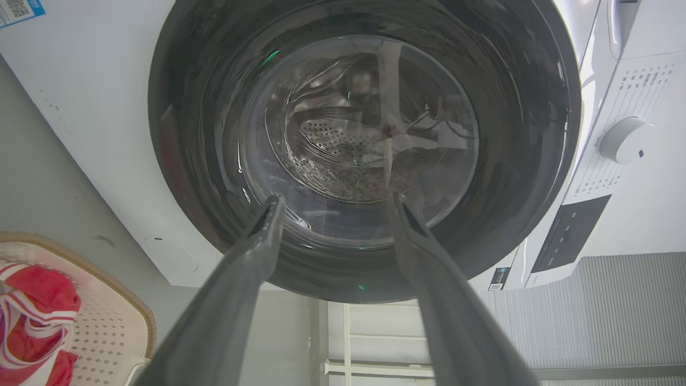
point column 341, row 22 observed depth (centimetres): 25.6
point column 52, row 282 vs point column 114, row 342 closest: point column 52, row 282
depth of point column 456, row 153 (centimetres): 33.7
nearest pick (point column 432, row 29, point column 382, row 132): point column 432, row 29
distance from point column 341, row 22 to point column 114, row 342 (centimetres): 57.3
